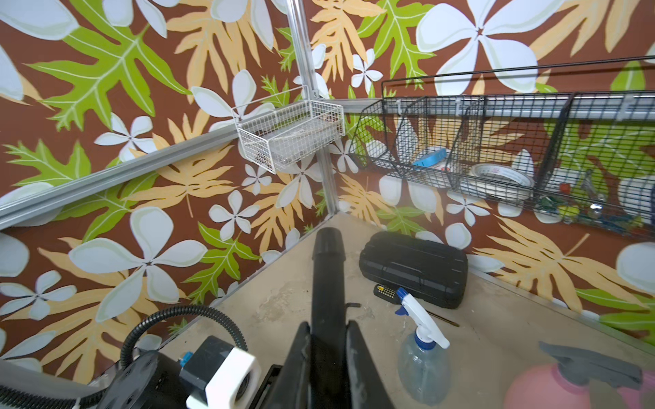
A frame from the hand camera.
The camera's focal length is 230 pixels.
Between the pink bottle @ (552, 393) and pixel (245, 316), the one lying at greater depth is pixel (245, 316).
From the pink bottle @ (552, 393) to the black ribbed case @ (412, 272) it is 274 mm.
As for pixel (172, 297) and the black ribbed case @ (412, 272), the farther away is pixel (172, 297).
The z-distance from the camera to the grey nozzle @ (591, 363) is 251 mm.
From the look of it, pixel (278, 20) is 630 mm from the camera.
Of the two, pixel (469, 230) and pixel (165, 41), the farther is pixel (469, 230).
Measured from the camera, pixel (88, 92) is 426 mm away.
